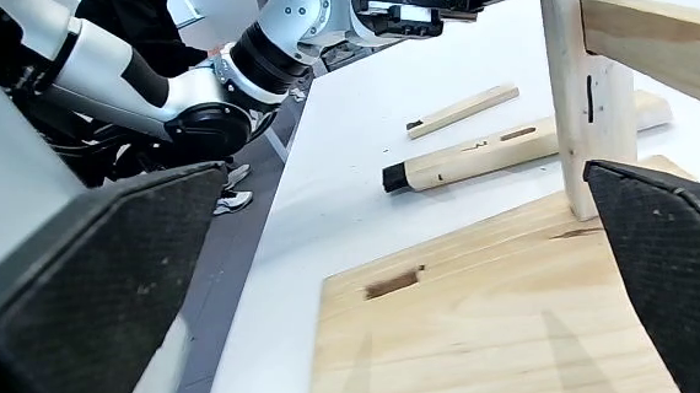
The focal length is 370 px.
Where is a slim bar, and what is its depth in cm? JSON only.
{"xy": [462, 109], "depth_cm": 42.6}
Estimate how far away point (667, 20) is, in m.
0.13
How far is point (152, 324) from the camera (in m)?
0.07
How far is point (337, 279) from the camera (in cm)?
28.5
